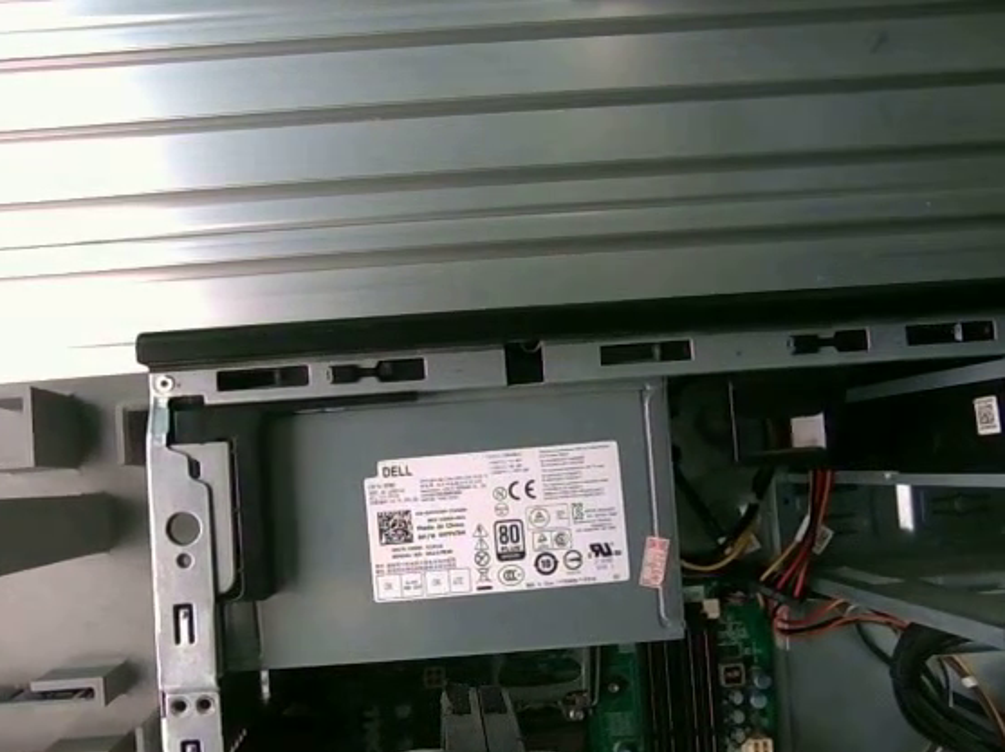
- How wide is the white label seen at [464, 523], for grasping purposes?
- 4.2 cm
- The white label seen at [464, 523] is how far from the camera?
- 21.5 cm
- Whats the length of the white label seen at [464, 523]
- 7.7 cm
